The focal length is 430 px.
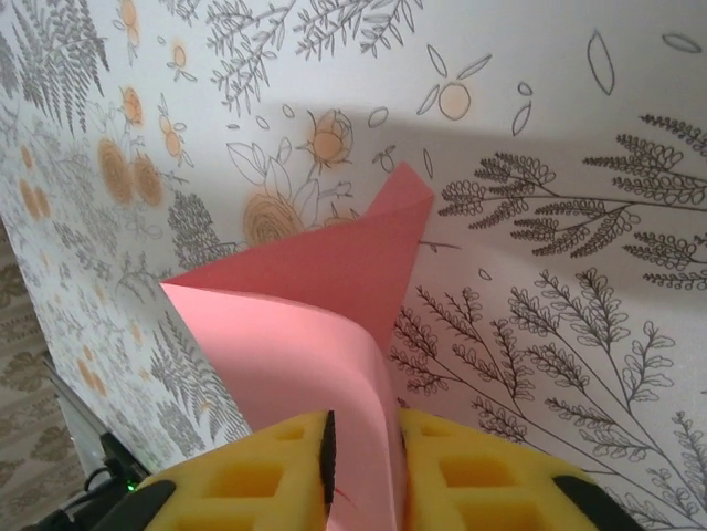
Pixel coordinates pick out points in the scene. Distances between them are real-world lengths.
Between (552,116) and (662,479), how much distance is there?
97 mm

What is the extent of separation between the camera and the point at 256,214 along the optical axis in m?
0.185

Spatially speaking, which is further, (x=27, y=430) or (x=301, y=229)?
(x=27, y=430)

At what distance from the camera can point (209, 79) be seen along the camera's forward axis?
177 millimetres

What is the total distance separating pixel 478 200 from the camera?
11.9cm

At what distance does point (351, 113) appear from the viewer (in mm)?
137

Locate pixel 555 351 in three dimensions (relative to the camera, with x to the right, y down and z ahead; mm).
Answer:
(55, 24, 119)

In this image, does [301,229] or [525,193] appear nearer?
[525,193]

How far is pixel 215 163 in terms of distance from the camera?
0.631 ft

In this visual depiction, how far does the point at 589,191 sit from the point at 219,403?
0.250 m

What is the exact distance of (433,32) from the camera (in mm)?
112

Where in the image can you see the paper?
(298, 332)

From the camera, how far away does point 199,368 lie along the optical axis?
10.93 inches

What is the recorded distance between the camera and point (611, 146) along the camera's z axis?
0.095 meters

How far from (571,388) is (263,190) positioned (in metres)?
0.131

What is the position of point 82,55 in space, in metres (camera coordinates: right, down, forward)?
(-0.156, -0.119, 0.242)

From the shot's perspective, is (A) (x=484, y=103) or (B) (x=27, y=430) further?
(B) (x=27, y=430)

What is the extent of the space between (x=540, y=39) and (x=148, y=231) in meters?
0.237
